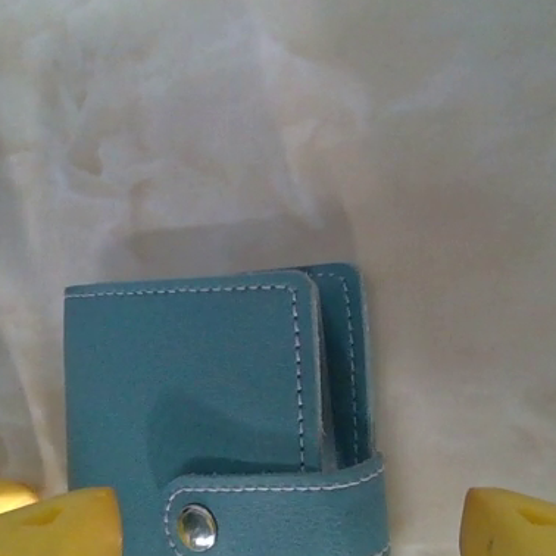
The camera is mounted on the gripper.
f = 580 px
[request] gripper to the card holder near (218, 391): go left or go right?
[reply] left
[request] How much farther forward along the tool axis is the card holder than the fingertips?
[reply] 3.4cm
